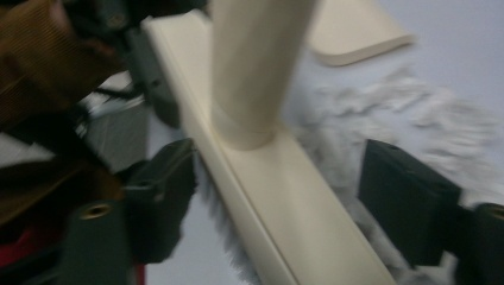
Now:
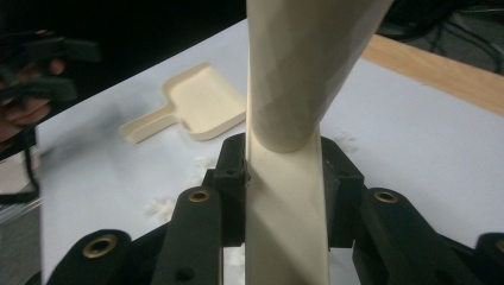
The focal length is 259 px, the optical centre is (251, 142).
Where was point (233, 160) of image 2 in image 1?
on the gripper
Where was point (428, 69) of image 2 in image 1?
out of view
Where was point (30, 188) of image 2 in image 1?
[131, 88]
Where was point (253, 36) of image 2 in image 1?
moved
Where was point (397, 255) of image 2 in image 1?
on the gripper
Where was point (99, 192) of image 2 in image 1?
hidden
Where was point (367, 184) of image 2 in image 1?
out of view
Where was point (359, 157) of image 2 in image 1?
out of view
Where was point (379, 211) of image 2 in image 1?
on the gripper
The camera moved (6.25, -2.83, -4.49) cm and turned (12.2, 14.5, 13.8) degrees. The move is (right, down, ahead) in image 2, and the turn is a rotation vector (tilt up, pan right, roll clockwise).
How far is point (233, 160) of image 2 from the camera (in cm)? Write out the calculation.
Same point in image 1: it moves with the camera, so can't triangulate
Estimated depth ≈ 8.6 cm
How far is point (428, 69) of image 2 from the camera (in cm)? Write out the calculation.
Same point in image 1: out of view, so can't triangulate
Estimated depth ≈ 38.4 cm
